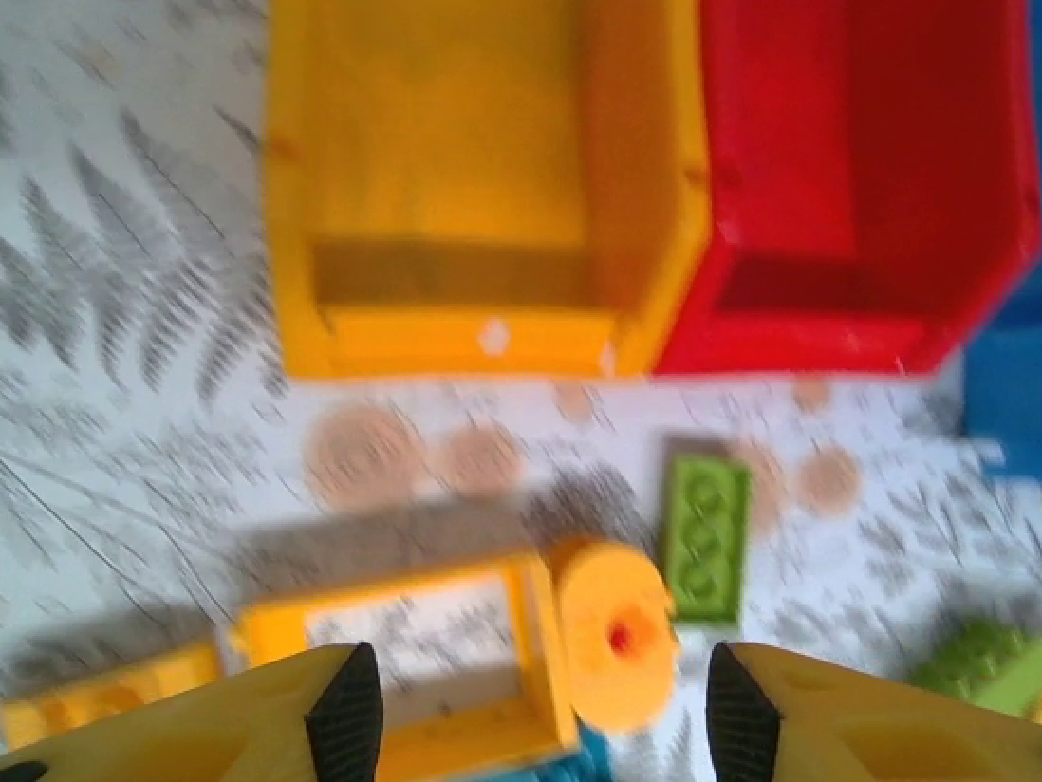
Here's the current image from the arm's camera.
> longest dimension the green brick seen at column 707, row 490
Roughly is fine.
6 cm
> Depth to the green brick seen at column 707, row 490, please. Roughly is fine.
28 cm
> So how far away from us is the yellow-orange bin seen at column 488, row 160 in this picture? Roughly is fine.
27 cm
